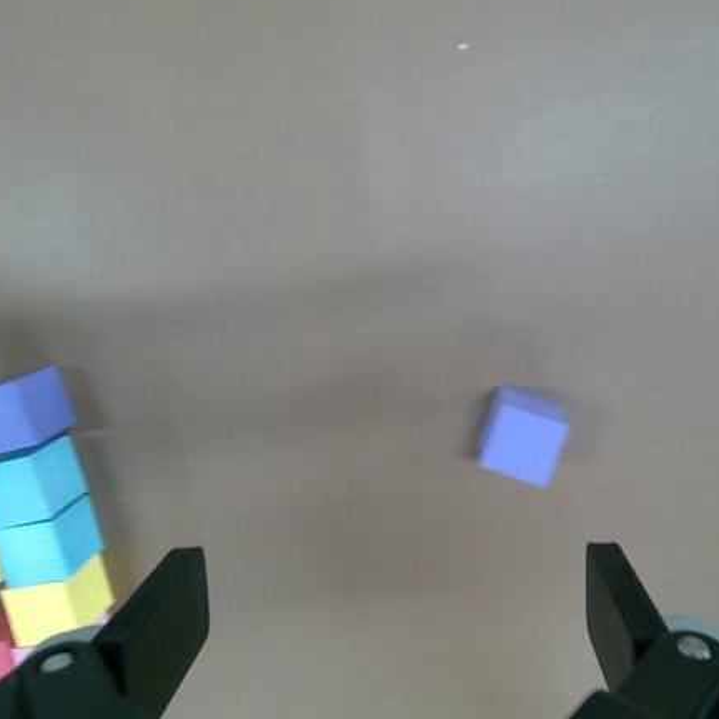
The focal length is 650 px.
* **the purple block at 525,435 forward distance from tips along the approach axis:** 38 centimeters.
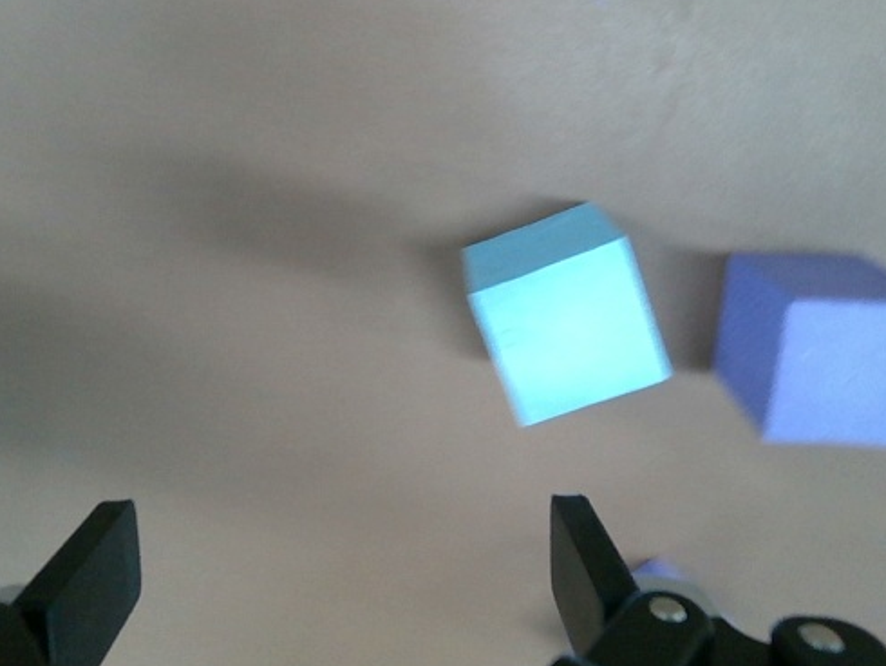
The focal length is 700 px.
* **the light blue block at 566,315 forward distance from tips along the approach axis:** 11 centimeters.
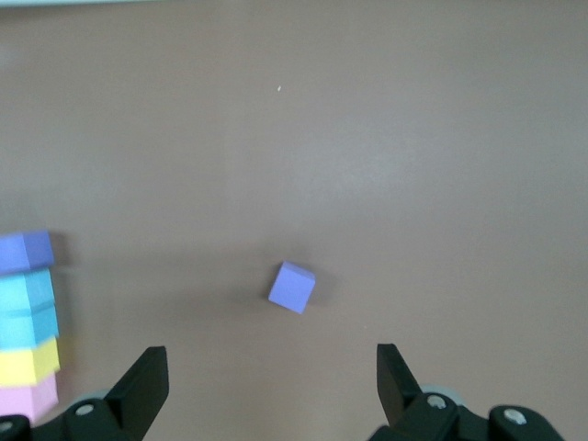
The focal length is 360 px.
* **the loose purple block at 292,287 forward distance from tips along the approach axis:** 41 centimeters.
